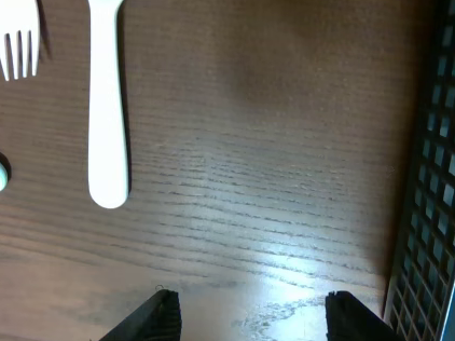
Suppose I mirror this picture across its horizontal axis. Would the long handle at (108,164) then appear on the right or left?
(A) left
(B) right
(A)
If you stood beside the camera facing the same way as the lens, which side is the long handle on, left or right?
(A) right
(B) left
(B)
